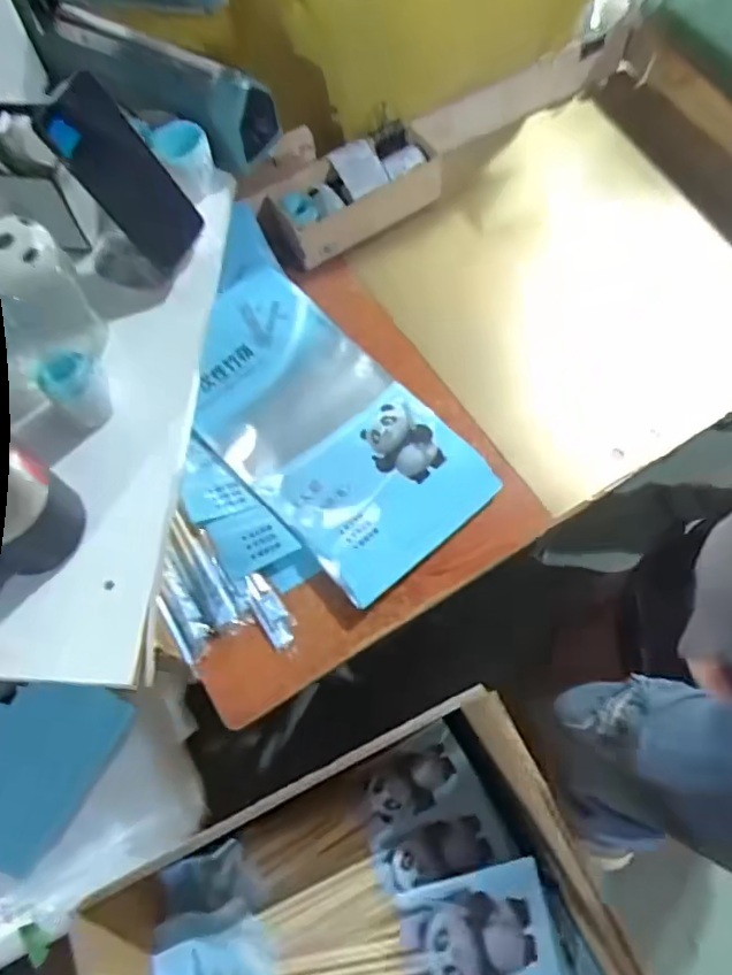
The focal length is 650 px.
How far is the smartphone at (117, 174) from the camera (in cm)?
59.5
